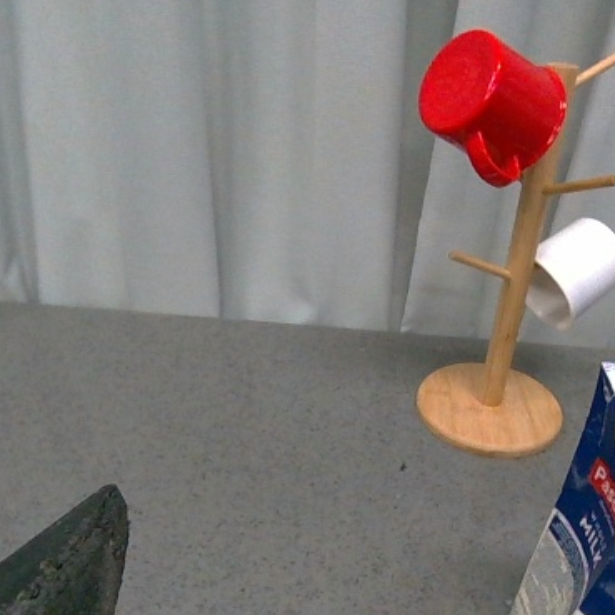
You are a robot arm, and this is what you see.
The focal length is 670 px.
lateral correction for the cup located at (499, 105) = Right: 9 cm
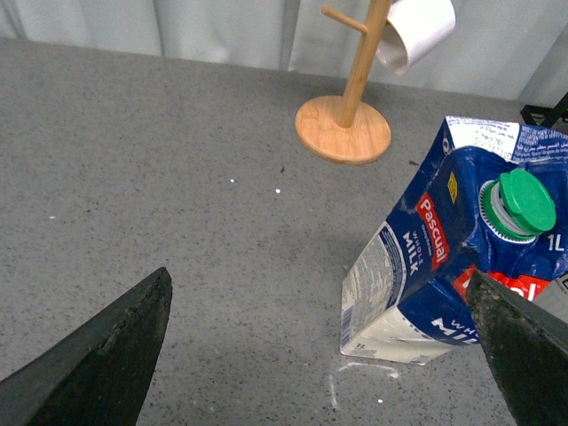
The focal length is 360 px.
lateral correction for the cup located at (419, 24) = Right: 13 cm
